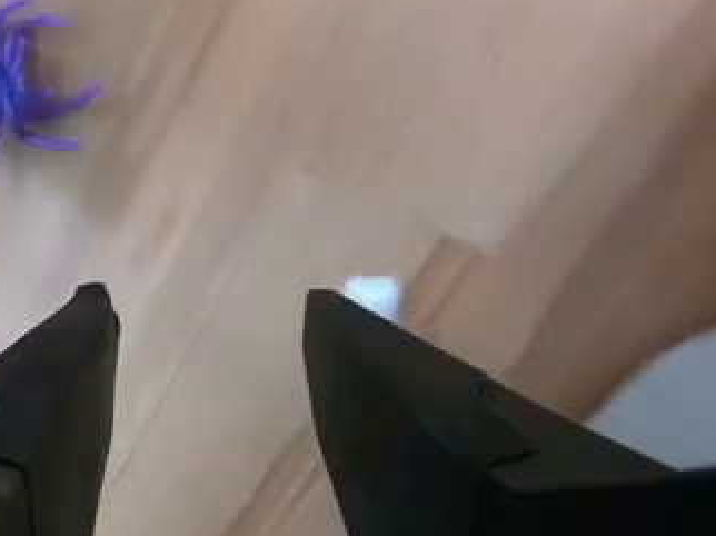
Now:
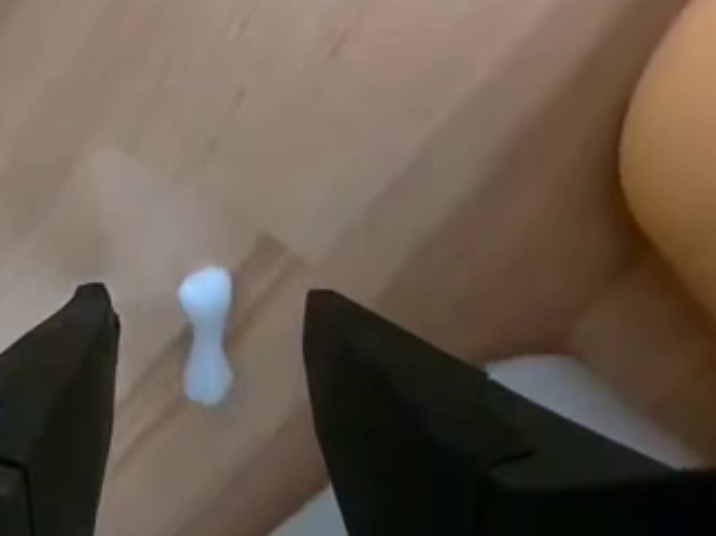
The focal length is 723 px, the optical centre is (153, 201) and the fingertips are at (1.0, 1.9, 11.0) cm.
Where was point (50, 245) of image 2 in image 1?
[247, 261]
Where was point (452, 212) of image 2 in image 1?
[631, 192]
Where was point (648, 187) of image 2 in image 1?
out of view
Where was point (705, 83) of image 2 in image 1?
out of view
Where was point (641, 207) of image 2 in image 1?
out of view
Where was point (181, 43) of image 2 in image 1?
[349, 73]
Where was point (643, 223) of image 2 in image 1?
out of view
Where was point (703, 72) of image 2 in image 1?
out of view
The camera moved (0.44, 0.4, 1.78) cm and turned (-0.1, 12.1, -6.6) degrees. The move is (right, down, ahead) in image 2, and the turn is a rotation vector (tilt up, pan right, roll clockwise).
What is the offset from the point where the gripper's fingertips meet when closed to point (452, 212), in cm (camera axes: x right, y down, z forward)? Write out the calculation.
Same point in image 1: (631, 192)
Lens distortion: small
Without the rotation = (631, 192) rotated by (0.1, -12.1, 6.6) degrees = (434, 233)
Shift in y = 233 − 212 = 21 px
Pixels from centre = 233 − 201 = 32 px
Depth = (focal length × move down − pixels from centre × move ahead) ÷ shift = (723 × 0.4 − 32 × 1.78) ÷ 21 = (289.2 − 56.96) ÷ 21 = 232.24 ÷ 21 = 11.1 cm
Right of the camera = (x − centre x) × depth ÷ focal length = (452 − 153) × 11.1 ÷ 723 = 4.6 cm
Down from the camera = (y − centre y) × depth ÷ focal length = (212 − 201) × 11.1 ÷ 723 = 0.2 cm
From the fingertips = (right, down, depth) − fingertips = (4.6, 0.2, 11.1) − (1.0, 1.9, 11.0) = (3.6, -1.7, 0.1) cm
If I closed now, would that point be between the fingertips? maybe
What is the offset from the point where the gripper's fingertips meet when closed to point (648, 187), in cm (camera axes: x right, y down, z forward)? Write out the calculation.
Same point in image 1: out of view, so can't triangulate
Depth by eye ≈ 10.8 cm
Right of the camera = (x − centre x) × depth ÷ focal length = (648 − 153) × 10.8 ÷ 723 = 7.4 cm
Down from the camera = (y − centre y) × depth ÷ focal length = (187 − 201) × 10.8 ÷ 723 = -0.2 cm
From the fingertips = (right, down, depth) − fingertips = (7.4, -0.2, 10.8) − (1.0, 1.9, 11.0) = (6.4, -2.1, -0.2) cm
If I closed now, would that point be between the fingertips? no
